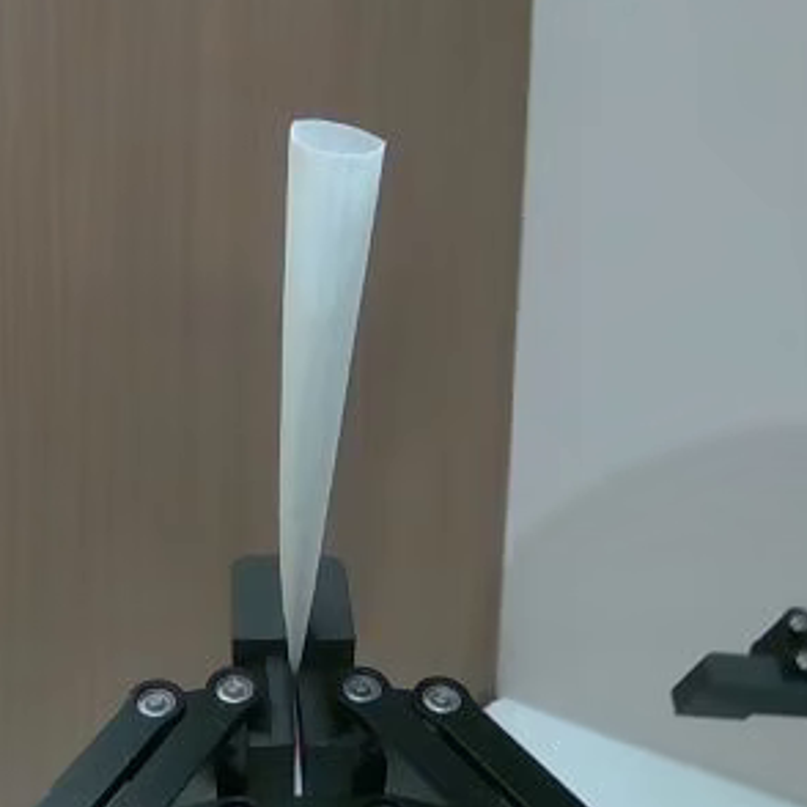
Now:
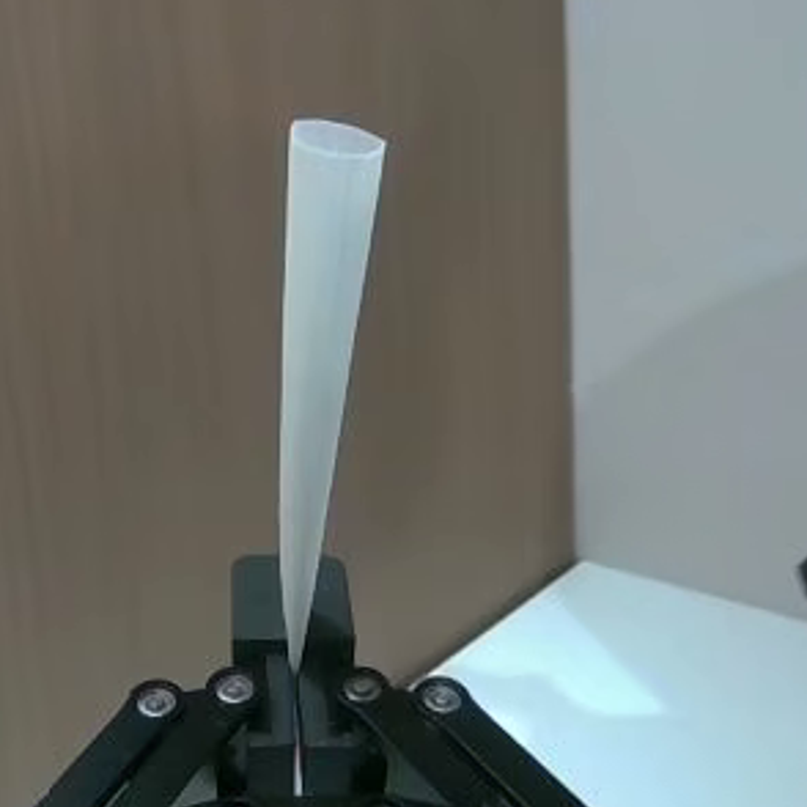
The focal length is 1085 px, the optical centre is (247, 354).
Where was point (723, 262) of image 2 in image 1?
[647, 430]
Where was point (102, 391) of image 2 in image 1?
[89, 495]
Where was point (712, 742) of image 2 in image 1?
out of view
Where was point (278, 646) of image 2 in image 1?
on the gripper
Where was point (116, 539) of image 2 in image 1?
[85, 632]
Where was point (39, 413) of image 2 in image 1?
[32, 509]
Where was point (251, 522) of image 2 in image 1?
[205, 629]
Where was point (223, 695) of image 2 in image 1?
on the gripper
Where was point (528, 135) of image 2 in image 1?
[482, 300]
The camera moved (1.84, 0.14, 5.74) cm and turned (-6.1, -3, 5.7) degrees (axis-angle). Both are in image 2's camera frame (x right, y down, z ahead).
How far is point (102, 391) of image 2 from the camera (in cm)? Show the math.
Same point in image 1: (89, 495)
Lens distortion: small
With the camera's turn undone = (89, 495) rotated by (6.1, 3, -5.7) degrees = (157, 390)
Parallax in x = 157 − 102 = 55 px
Pixels from centre = 157 − 247 = -90 px
Depth = (focal length × move right − pixels from centre × move ahead) ÷ parallax = (1085 × 1.84 − (-90) × 5.74) ÷ 55 = (1996.4 − (-516.6)) ÷ 55 = 2513 ÷ 55 = 45.7 cm
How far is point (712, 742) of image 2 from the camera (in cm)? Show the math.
Same point in image 1: out of view, so can't triangulate
Depth ≈ 57.5 cm
